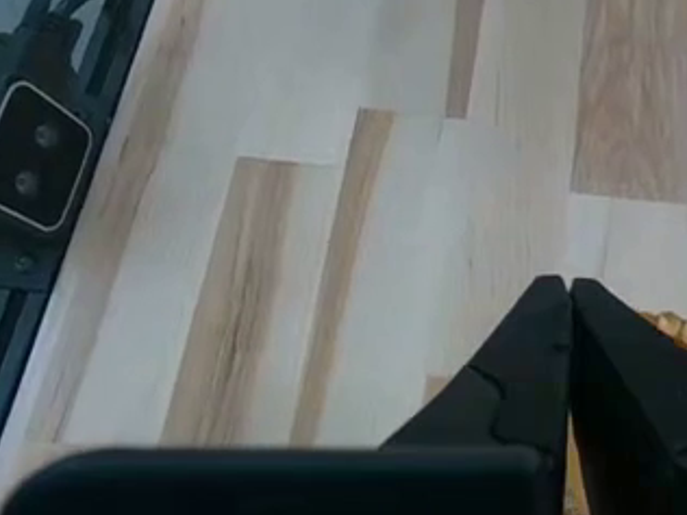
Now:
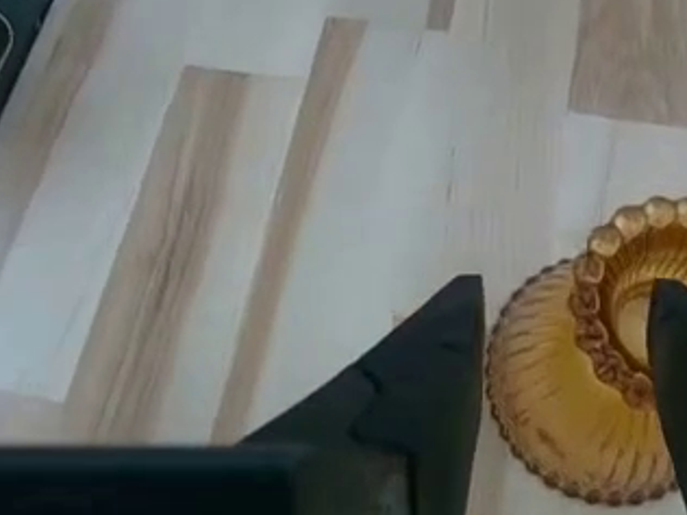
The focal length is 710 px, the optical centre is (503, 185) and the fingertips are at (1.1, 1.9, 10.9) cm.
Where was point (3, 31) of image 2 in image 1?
[84, 136]
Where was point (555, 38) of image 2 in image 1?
[558, 122]
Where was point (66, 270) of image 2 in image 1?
[149, 340]
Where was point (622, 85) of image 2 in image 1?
[617, 165]
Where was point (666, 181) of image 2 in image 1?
[656, 252]
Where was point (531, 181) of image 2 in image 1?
[541, 254]
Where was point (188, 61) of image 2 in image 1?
[240, 153]
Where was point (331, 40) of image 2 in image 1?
[363, 130]
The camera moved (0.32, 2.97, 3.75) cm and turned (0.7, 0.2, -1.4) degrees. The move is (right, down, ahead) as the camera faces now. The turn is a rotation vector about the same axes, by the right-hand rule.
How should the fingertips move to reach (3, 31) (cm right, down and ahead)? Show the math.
Same point in image 1: (84, 136)
Lens distortion: small
Without the rotation = (84, 136) rotated by (-0.7, -0.2, 1.4) degrees = (82, 134)
Parallax in y = 134 − 31 = 103 px
Pixels from centre = 134 − 185 = -51 px
Depth = (focal length × move down − pixels from centre × move ahead) ÷ parallax = (710 × 2.97 − (-51) × 3.75) ÷ 103 = (2108.7 − (-191.25)) ÷ 103 = 2299.95 ÷ 103 = 22.3 cm
Right of the camera ≈ -15.9 cm
Down from the camera ≈ -4.9 cm
Offset = (right, down, depth) − fingertips = (-15.9, -4.9, 22.3) − (1.1, 1.9, 10.9) = (-17.0, -6.8, 11.4) cm
If I closed now, would that point be between the fingertips? no
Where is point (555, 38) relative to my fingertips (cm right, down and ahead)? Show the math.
Same point in image 1: (558, 122)
Lens distortion: small
Without the rotation = (558, 122) rotated by (-0.7, -0.2, 1.4) degrees = (557, 132)
Parallax in y = 132 − 38 = 94 px
Pixels from centre = 132 − 185 = -53 px
Depth = (focal length × move down − pixels from centre × move ahead) ÷ parallax = (710 × 2.97 − (-53) × 3.75) ÷ 94 = (2108.7 − (-198.75)) ÷ 94 = 2307.45 ÷ 94 = 24.5 cm
Right of the camera = (x − centre x) × depth ÷ focal length = (555 − 503) × 24.5 ÷ 710 = 1.8 cm
Down from the camera = (y − centre y) × depth ÷ focal length = (38 − 185) × 24.5 ÷ 710 = -5.1 cm
Offset = (right, down, depth) − fingertips = (1.8, -5.1, 24.5) − (1.1, 1.9, 10.9) = (0.7, -7.0, 13.6) cm
If I closed now, would that point be between the fingertips? no
